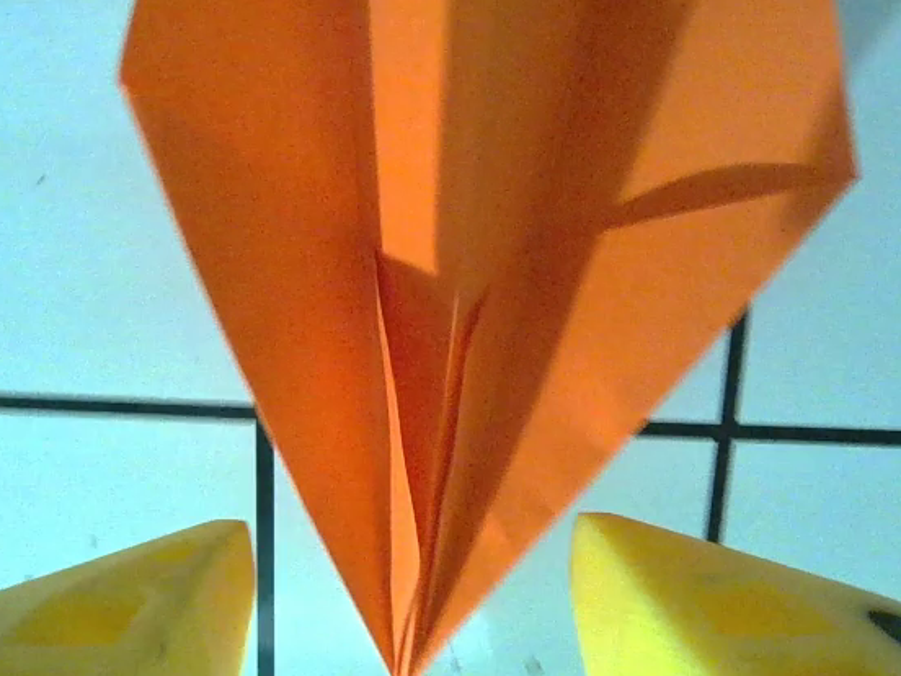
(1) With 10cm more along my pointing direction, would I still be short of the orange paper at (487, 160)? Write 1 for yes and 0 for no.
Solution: 0
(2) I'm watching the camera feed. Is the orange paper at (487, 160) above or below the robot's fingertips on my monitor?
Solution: above
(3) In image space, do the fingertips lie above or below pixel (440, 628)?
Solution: above
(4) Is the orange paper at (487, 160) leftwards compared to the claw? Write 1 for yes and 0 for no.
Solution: 0
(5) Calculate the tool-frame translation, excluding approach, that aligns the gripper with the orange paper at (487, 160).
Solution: 1.5cm right / 4.4cm up
